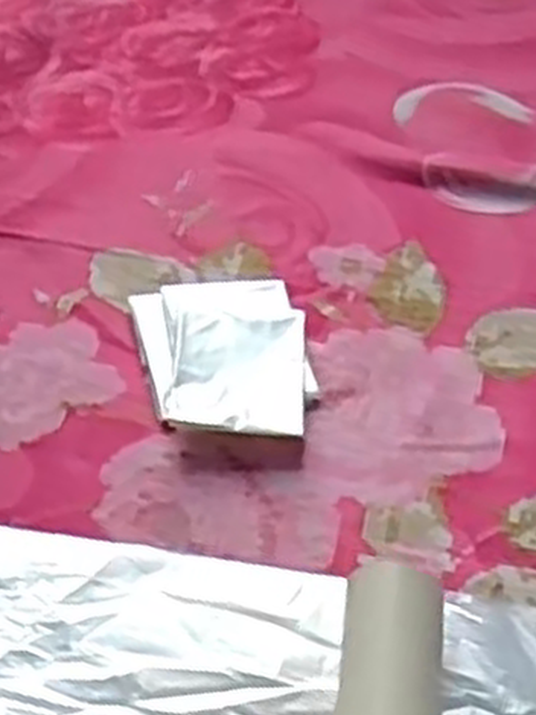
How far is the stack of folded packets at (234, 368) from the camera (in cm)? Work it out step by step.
Edges: (142, 360), (309, 360)
Physical size ≈ 8.4 cm
Size in pixels = 309 - 142 = 167 px
Focal length ≈ 1140 px
Distance from the camera = focal length · physical size / size in pixels = 1140 · 8.4 / 167 = 57.3 cm
